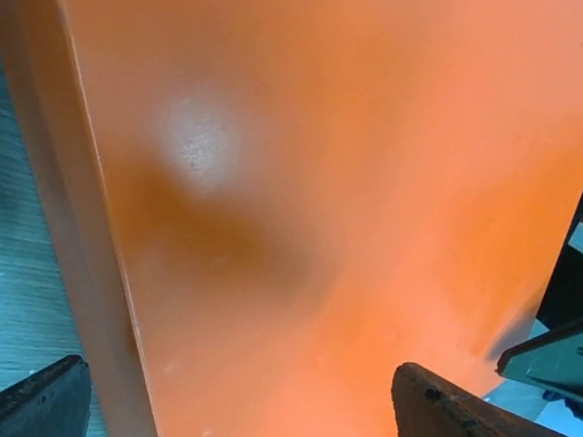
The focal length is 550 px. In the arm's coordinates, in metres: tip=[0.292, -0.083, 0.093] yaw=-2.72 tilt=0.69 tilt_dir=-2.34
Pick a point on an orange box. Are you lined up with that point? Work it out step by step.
Orange box: at (313, 153)
Going straight down, the gripper lands at: (231, 359)
Error right in the picture ≈ 0.024 m
Error up in the picture ≈ 0.054 m
Picture right, in the arm's axes = (cos(yaw), sin(yaw)) = (cos(-2.72), sin(-2.72)) = (-0.912, -0.409)
Picture up, in the arm's axes = (-sin(yaw), cos(yaw)) = (0.409, -0.912)
Move = error right · picture right + error up · picture up = 0.024 · (-0.912, -0.409) + 0.054 · (0.409, -0.912) = (0.000, -0.059) m
New position = tip + move = (0.292, -0.083) + (0.000, -0.059) = (0.292, -0.142) m
Distance to move = √(0.000² + (-0.059)²) = 0.059 m
Lined up (within 0.02 m)? 0.059 ≥ 0.02, so no
